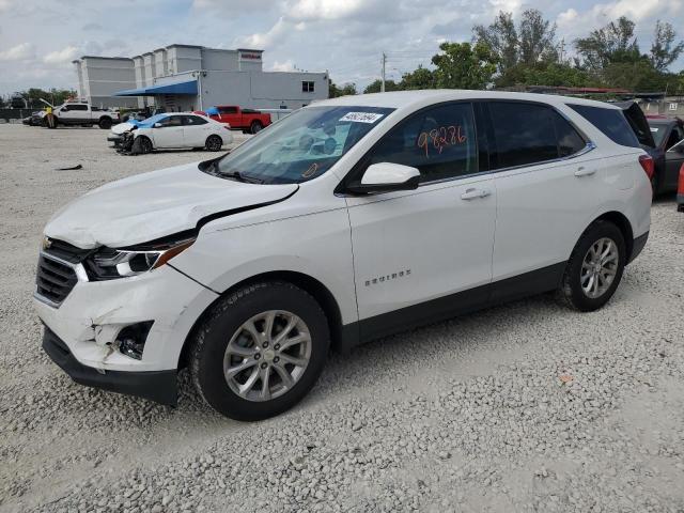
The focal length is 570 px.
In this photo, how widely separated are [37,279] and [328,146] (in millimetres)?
1871

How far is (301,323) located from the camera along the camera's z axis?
3166 mm

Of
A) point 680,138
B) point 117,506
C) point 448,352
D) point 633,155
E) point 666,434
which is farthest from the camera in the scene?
point 680,138

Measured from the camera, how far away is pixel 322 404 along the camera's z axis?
3410mm

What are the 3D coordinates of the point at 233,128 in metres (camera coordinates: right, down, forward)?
(-6.89, -8.12, 36.31)

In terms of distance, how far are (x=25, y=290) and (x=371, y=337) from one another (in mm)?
3709

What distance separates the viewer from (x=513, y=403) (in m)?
3.41

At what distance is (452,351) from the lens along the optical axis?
13.5ft

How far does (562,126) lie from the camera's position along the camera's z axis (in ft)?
14.7

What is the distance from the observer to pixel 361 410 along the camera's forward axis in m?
3.35

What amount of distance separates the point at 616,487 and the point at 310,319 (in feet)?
5.61

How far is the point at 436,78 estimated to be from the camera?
50.2 m

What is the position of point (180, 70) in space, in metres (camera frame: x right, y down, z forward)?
(-21.73, -25.03, 76.69)

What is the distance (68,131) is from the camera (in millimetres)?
39469

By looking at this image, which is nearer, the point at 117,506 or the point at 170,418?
the point at 117,506

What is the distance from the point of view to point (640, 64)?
69062 mm

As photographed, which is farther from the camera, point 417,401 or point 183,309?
point 417,401

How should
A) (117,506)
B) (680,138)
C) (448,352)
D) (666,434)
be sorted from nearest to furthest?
1. (117,506)
2. (666,434)
3. (448,352)
4. (680,138)

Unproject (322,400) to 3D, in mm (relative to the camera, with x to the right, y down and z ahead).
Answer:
(-120, 870, 3459)

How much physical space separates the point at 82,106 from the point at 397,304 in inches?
1891

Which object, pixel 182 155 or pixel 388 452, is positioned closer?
pixel 388 452

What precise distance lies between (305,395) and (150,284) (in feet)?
3.79

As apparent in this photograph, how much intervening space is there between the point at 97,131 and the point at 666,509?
42.6 m
